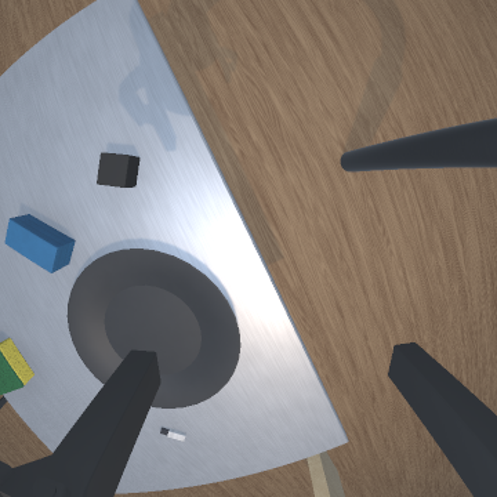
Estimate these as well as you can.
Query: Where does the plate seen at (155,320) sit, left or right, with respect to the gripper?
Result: left
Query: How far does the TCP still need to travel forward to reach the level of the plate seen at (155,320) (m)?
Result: 0.235
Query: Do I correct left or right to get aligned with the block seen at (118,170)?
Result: left
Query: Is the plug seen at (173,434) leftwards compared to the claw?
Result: yep
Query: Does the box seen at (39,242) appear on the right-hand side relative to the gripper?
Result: nope
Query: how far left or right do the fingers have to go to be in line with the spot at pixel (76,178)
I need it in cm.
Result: left by 21.0
